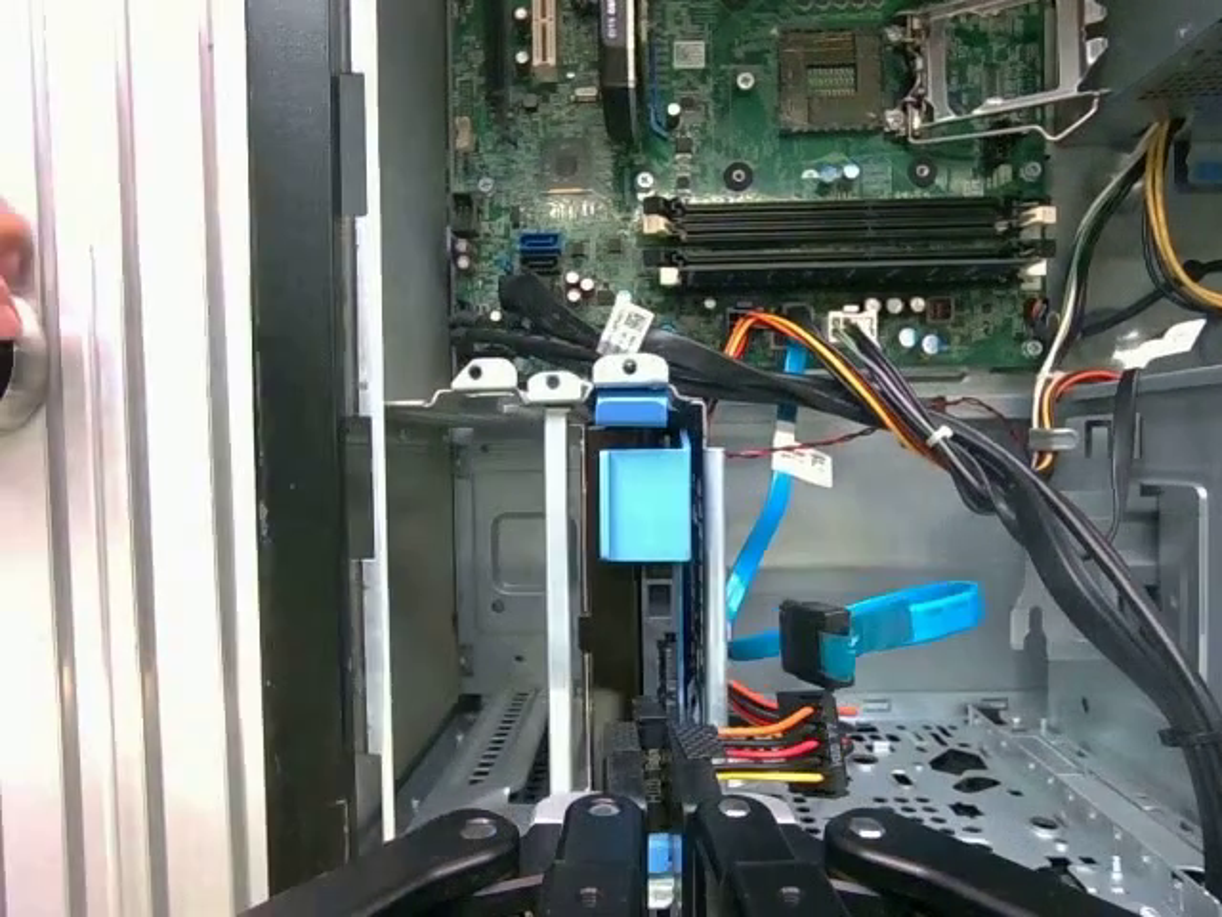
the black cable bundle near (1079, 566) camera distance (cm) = 21.2
